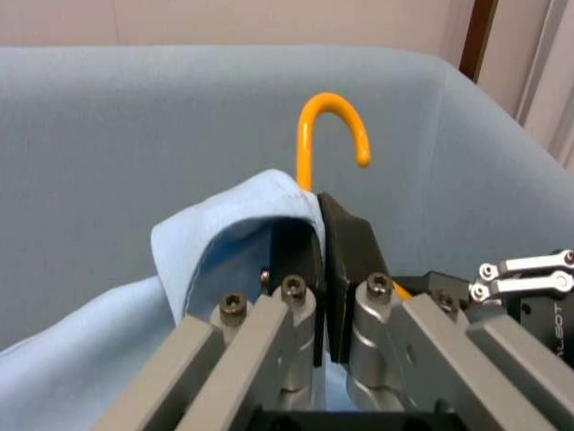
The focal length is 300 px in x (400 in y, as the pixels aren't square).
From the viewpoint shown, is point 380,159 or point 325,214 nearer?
point 325,214

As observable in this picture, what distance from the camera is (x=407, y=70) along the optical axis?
1.940 feet

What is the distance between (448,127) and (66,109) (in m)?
0.65

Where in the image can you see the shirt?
[226, 228]

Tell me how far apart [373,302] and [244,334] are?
4.0cm

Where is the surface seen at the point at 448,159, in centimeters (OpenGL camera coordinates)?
(33.4, 8.6, -62.1)

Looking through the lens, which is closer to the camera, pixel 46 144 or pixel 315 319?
pixel 315 319

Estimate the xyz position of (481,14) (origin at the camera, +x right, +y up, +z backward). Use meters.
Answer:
(0.430, 0.333, -0.663)

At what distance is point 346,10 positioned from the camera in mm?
609

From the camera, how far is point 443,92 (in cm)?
61.7

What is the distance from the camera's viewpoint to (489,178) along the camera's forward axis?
55.7cm

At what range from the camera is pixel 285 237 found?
0.11m

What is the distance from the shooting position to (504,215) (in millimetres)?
537

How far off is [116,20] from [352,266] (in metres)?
0.50

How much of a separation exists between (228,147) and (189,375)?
1.365 feet

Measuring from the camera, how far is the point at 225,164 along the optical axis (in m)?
0.47

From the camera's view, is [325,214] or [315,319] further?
[325,214]

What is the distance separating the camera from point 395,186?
2.097 feet
